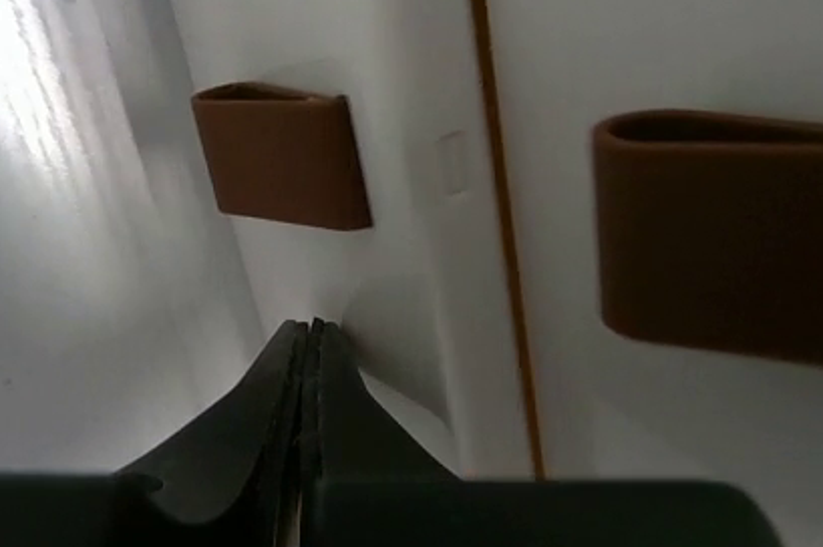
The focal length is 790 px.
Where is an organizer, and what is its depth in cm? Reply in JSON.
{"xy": [765, 238], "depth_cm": 6.7}
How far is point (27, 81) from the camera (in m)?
0.145
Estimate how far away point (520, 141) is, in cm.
10.0
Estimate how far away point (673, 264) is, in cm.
7.2
